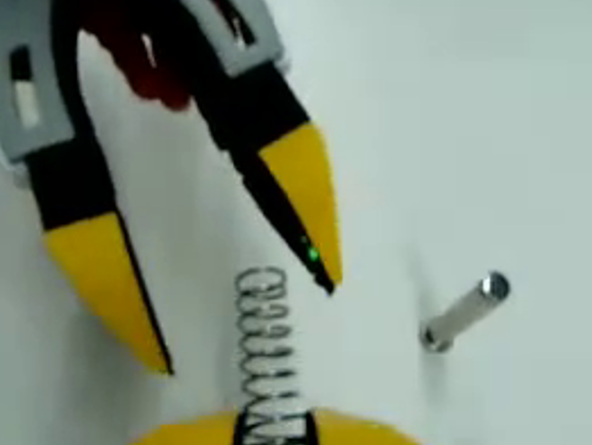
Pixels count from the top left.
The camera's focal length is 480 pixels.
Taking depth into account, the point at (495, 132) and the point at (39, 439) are 29 centimeters apart.
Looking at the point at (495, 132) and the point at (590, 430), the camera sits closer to the point at (590, 430).
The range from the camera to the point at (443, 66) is 30 centimeters.
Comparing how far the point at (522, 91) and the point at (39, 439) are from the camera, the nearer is the point at (39, 439).
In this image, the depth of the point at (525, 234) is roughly 24 centimeters.
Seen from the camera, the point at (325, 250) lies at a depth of 14 centimeters.
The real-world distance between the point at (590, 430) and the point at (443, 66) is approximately 24 centimeters.
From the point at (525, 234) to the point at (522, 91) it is 12 centimeters.
